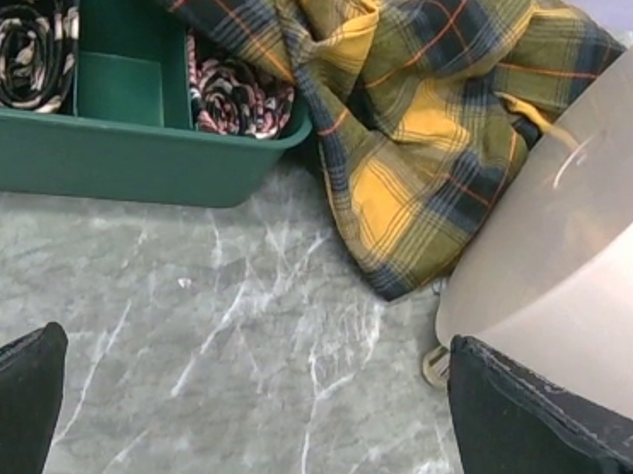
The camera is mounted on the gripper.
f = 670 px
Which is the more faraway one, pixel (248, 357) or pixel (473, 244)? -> Pixel (473, 244).
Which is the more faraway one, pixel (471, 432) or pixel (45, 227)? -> Pixel (45, 227).
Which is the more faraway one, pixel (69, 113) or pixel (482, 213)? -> Pixel (482, 213).
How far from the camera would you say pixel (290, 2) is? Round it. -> 38 cm.
